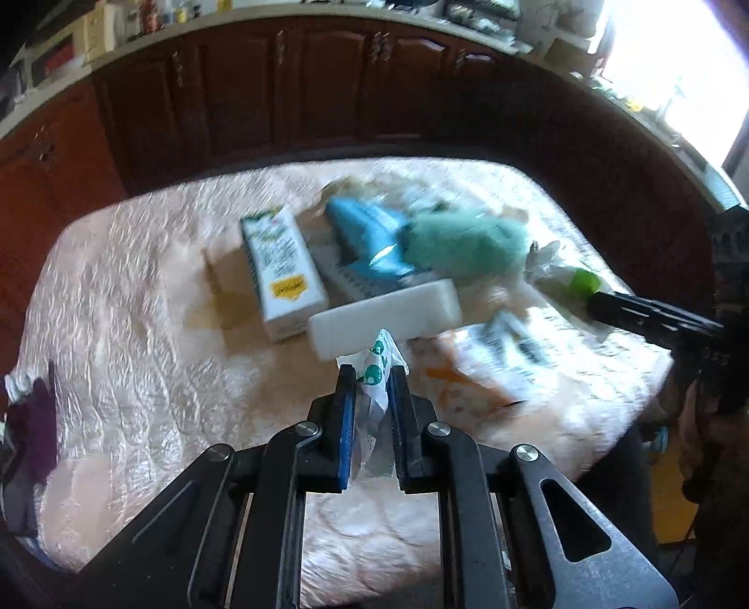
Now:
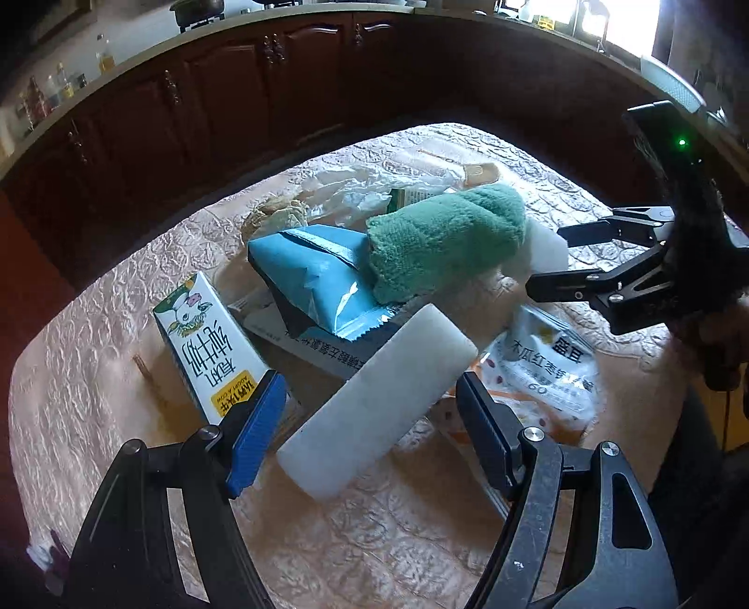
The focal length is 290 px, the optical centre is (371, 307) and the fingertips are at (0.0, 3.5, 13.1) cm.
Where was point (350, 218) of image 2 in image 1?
[403, 210]
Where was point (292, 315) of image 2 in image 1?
[346, 252]
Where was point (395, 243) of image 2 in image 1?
[427, 231]
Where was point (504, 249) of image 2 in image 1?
[501, 262]
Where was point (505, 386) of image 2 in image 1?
[469, 355]
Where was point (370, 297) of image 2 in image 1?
[401, 257]
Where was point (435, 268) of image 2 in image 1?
[450, 254]
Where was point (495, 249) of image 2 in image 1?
[495, 259]
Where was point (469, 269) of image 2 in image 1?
[472, 266]
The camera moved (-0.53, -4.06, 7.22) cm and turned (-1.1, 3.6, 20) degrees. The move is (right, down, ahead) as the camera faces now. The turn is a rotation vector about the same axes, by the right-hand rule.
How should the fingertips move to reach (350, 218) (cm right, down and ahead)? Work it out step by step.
In image 1: (403, 210)
Lens distortion: too large to triangulate
Depth by eye ~ 22.6 cm
Right of the camera ~ -1.6 cm
Down from the camera ~ -7.1 cm
Offset = (right, down, depth) - fingertips = (-1.6, -7.1, 22.6) - (0.0, 3.5, 13.1) = (-1.6, -10.6, 9.5) cm
If I closed now, would that point be between the fingertips? no
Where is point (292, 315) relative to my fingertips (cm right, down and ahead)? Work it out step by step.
In image 1: (346, 252)
Lens distortion: small
Corrected for the turn = (346, 252) rotated by (1.1, -3.6, -20) degrees = (309, 261)
Disparity in y = 261 - 315 = -54 px
Pixels from centre = 261 - 307 = -46 px
Depth = (focal length * move down - pixels from centre * move ahead) / disparity = (290 * (-4.06) - (-46) * 7.22) / (-54) = (-1177.4 - (-332.12)) / (-54) = -845.28 / (-54) = 15.7 cm
Right of the camera = (x - centre x) * depth / focal length = (292 - 371) * 15.7 / 290 = -4.3 cm
Down from the camera = (y - centre y) * depth / focal length = (315 - 307) * 15.7 / 290 = 0.4 cm
Offset = (right, down, depth) - fingertips = (-4.3, 0.4, 15.7) - (0.0, 3.5, 13.1) = (-4.3, -3.1, 2.6) cm
If I closed now, would that point be between the fingertips? no
